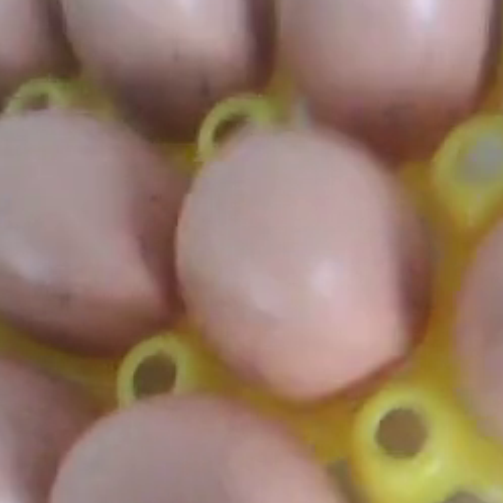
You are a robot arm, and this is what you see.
What gripper opening do I need for the brown egg seen at (304, 265)? No need to be exact. Don't use digits.
Two inches
Along the viewing direction, how far away is the brown egg seen at (304, 265)? No need to be exact. Don't use digits.
Six inches
